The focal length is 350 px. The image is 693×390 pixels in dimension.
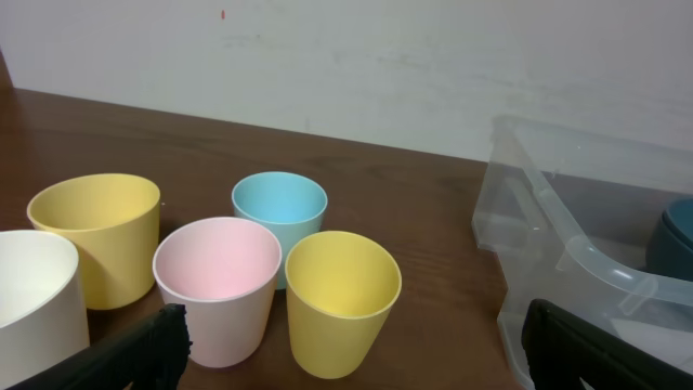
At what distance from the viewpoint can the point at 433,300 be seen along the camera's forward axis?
332mm

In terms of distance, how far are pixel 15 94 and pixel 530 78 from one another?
823mm

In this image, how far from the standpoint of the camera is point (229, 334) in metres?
0.214

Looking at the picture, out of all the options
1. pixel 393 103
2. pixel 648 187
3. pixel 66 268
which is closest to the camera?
pixel 66 268

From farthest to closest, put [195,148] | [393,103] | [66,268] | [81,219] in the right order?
1. [393,103]
2. [195,148]
3. [81,219]
4. [66,268]

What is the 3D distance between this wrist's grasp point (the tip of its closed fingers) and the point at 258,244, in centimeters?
16.8

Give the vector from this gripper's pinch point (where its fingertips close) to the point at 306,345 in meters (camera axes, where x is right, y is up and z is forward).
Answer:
(-0.026, -0.063, 0.131)

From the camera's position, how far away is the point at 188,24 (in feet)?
1.706

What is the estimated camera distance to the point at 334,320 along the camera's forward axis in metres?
0.196

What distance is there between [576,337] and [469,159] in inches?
22.61

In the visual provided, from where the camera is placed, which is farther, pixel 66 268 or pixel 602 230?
pixel 602 230

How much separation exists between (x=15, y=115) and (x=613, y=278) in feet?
2.383

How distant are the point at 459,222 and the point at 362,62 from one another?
0.282 meters

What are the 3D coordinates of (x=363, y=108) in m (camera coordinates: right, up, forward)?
(0.024, 0.143, 0.577)

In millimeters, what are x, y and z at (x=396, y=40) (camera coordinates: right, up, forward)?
(71, 230, 519)

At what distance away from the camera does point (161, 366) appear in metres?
0.083

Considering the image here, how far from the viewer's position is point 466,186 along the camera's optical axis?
20.98 inches

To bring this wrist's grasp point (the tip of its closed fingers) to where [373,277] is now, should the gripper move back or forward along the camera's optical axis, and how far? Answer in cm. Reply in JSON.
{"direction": "forward", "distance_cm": 15.9}

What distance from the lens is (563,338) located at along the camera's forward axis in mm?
78

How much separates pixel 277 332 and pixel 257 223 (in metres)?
0.094

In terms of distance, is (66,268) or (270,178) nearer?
(66,268)

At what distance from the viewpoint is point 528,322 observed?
0.094 metres

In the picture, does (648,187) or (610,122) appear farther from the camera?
(610,122)

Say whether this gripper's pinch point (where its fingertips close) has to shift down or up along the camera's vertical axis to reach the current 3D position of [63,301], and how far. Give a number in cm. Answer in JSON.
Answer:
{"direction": "down", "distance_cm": 2.2}

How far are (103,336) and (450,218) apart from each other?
37.8 cm

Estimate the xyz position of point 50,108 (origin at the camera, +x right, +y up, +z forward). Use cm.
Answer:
(-46.8, 13.6, 54.4)

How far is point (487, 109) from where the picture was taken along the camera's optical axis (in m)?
0.570
